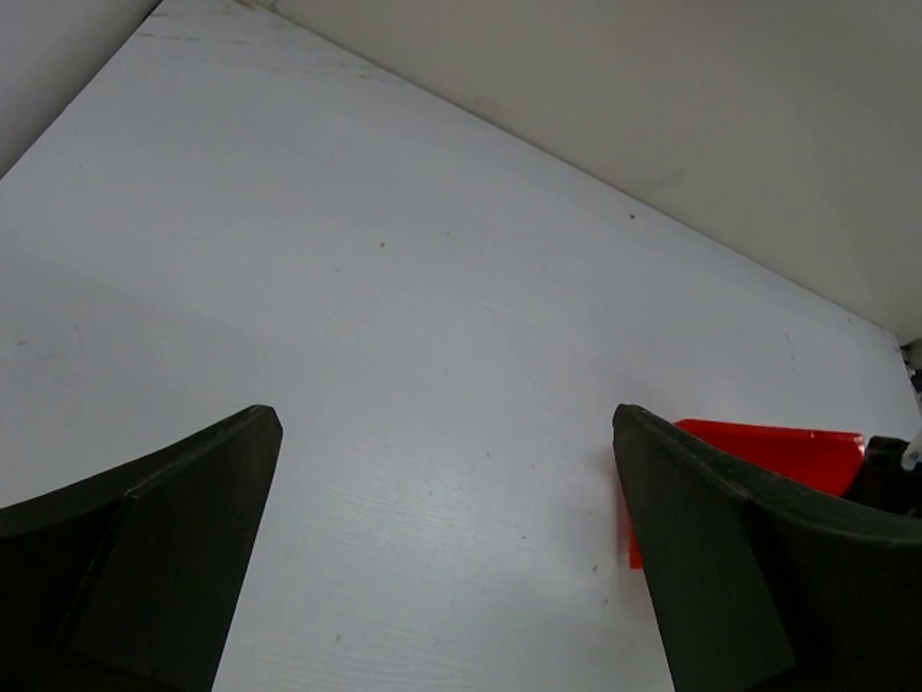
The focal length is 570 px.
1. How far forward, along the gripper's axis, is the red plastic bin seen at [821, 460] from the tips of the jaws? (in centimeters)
approximately 14 centimeters
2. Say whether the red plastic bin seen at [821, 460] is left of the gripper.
no
